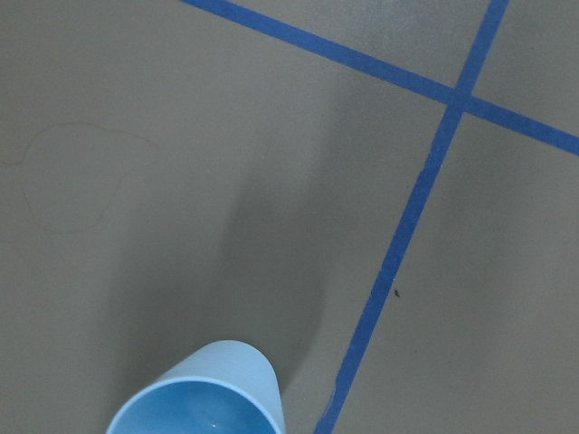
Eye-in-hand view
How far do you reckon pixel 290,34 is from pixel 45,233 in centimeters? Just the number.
18.8
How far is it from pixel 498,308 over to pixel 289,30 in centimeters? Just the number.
20.2
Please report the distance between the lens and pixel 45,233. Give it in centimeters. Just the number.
25.0
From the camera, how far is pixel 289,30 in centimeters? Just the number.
24.3
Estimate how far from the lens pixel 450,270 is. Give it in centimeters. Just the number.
24.2
